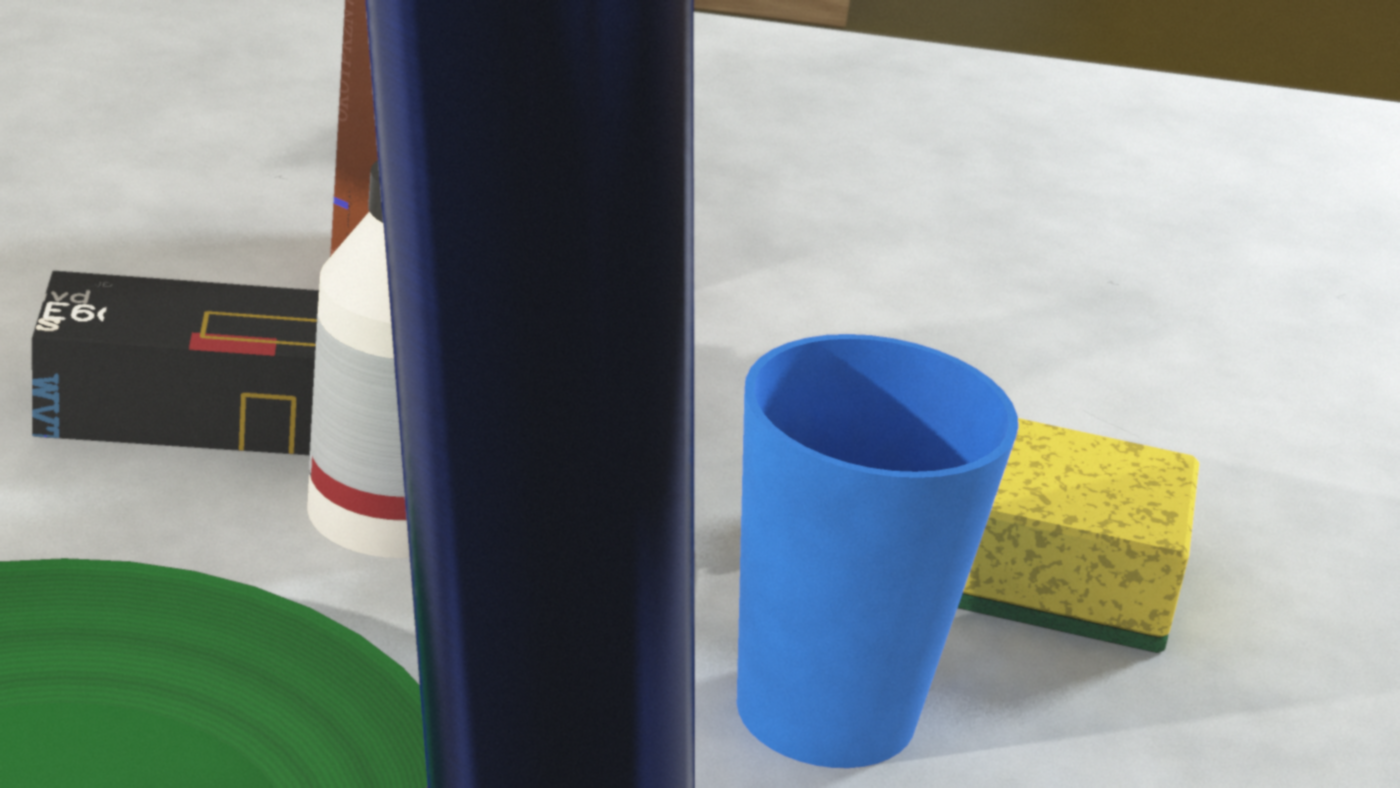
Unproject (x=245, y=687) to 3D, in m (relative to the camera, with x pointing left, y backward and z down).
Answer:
(0.137, -0.806, 0.088)

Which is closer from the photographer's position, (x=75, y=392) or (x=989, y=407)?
(x=989, y=407)

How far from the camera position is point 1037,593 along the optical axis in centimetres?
89.6

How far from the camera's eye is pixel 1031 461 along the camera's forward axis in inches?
36.09

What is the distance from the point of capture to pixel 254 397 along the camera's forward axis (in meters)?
0.93

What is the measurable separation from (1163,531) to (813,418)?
13.7 centimetres

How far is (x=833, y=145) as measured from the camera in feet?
4.00

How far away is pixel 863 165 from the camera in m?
1.20

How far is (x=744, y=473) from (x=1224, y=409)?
1.042 feet

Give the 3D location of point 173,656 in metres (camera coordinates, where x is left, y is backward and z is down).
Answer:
(0.160, -0.813, 0.080)

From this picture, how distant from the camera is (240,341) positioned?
92.2 centimetres

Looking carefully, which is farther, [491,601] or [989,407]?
[989,407]

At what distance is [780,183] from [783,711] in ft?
1.34

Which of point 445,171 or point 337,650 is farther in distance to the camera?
point 337,650

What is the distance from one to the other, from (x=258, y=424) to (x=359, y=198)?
0.372 ft

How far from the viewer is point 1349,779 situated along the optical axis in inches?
33.46

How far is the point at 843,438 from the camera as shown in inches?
32.92
